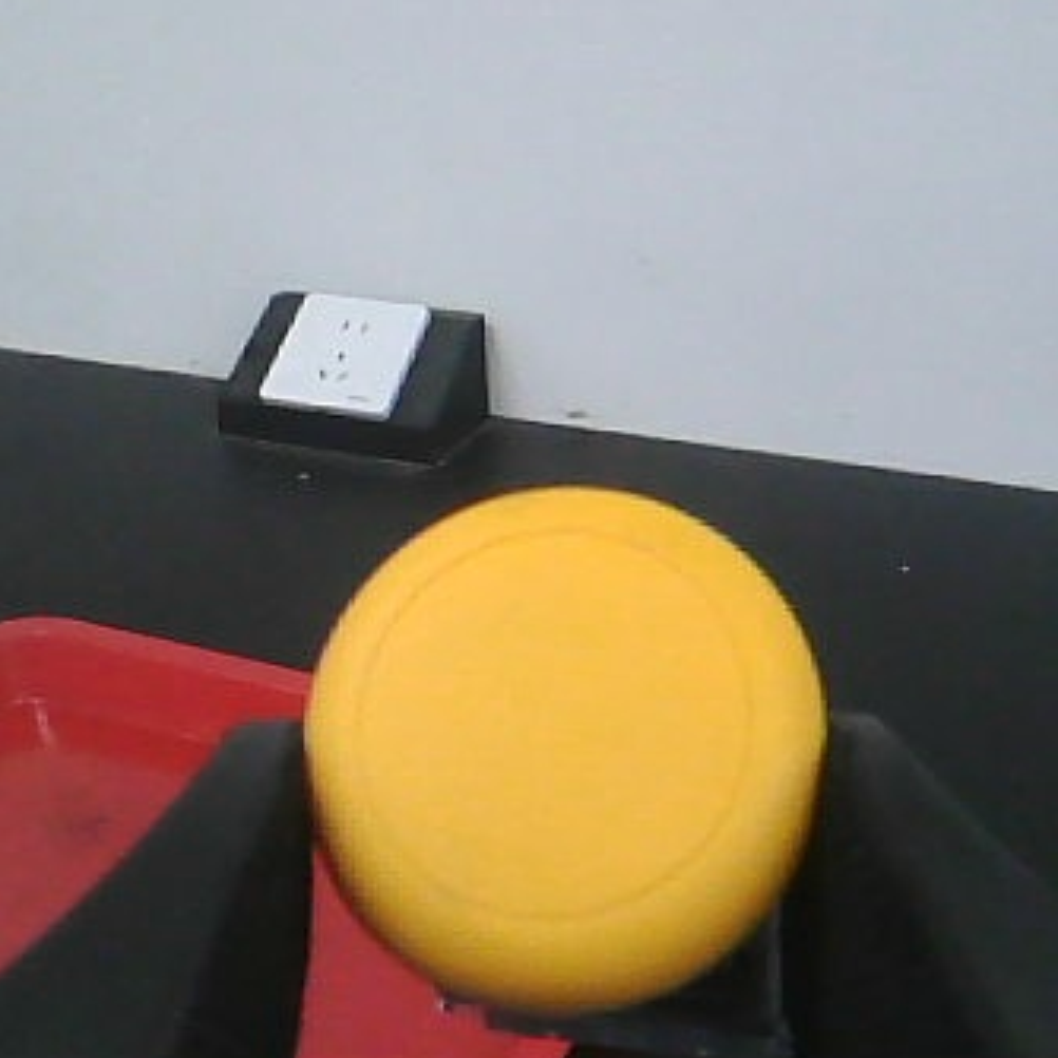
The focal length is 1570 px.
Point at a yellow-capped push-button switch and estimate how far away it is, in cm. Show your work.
Location: (565, 711)
Opposite edges: (308, 750), (818, 750)
Size in the image = 818 − 308 = 510 px
Physical size ≈ 3.6 cm
Distance from the camera = focal length × physical size / size in the image = 1570 × 3.6 / 510 = 11.1 cm
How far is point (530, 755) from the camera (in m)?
0.109
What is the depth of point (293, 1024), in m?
0.108
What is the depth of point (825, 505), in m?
0.872
